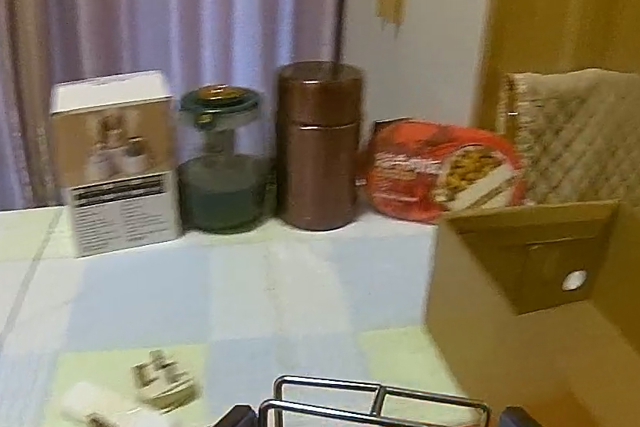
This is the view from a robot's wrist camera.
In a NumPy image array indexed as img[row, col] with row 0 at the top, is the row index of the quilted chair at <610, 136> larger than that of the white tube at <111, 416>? no
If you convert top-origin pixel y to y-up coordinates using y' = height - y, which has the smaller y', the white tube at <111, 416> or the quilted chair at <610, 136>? the white tube
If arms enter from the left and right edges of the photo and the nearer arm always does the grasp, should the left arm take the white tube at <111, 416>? yes
